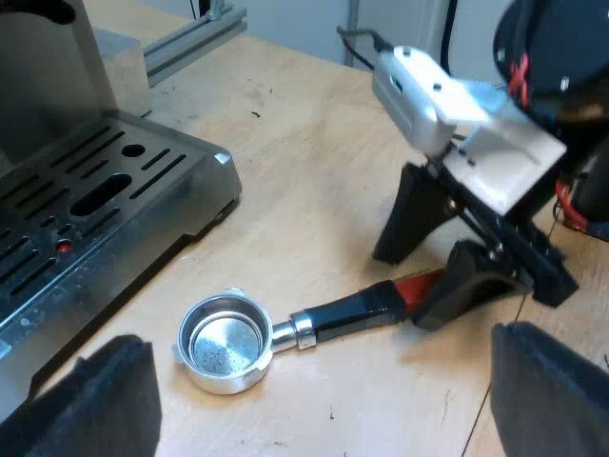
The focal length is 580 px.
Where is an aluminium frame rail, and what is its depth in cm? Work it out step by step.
Position in the image: (190, 38)
Edge pixels: (185, 26), (202, 54)
Span in pixels = √((202 − 185)² + (54 − 26)²) = 33 px
Physical span ≈ 4.1 cm
Depth = focal length × physical span ÷ span in pixels = 580 × 4.1 ÷ 33 = 72.1 cm
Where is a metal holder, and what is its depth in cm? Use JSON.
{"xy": [225, 343], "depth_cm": 38.7}
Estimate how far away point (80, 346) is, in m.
0.402
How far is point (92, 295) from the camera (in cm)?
38.3
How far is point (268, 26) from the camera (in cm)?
146.1
